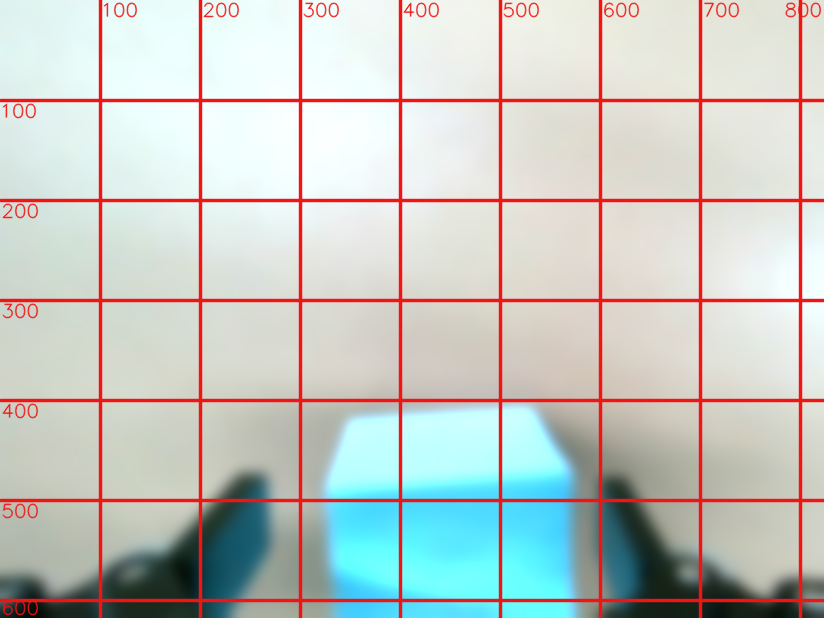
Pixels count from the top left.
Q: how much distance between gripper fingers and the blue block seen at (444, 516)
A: 1.1 inches
